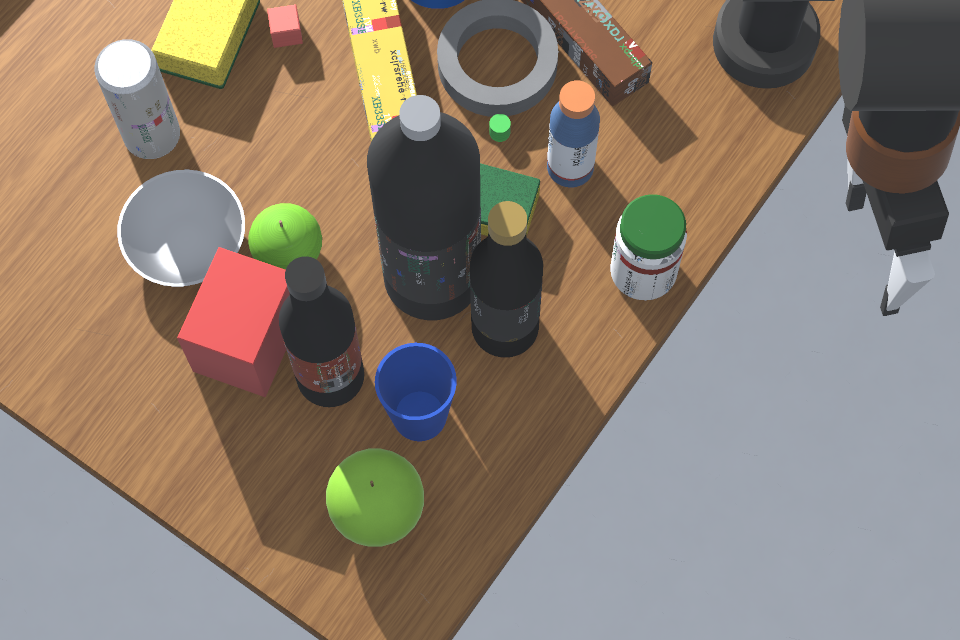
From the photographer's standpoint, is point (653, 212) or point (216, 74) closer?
point (653, 212)

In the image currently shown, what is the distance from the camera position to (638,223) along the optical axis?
4.878 ft

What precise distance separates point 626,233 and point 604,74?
7.88 inches

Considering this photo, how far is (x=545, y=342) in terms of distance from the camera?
1563 mm

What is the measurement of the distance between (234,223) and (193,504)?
0.842 feet

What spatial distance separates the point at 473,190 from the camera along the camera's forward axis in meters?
1.372

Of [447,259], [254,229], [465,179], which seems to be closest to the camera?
[465,179]

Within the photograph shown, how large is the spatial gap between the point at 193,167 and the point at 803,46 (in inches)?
22.54

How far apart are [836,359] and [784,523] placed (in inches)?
10.15

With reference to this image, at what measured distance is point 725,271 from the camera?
259.1cm

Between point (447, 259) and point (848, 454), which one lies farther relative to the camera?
point (848, 454)

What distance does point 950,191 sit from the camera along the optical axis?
8.644 ft

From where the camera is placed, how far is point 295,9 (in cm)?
165.3

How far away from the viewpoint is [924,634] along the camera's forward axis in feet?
7.870

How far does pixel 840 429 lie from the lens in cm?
250.3

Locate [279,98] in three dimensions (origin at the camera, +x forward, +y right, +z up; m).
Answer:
(1.651, -0.187, 0.207)

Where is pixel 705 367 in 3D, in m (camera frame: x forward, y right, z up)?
(2.537, 0.324, -0.068)
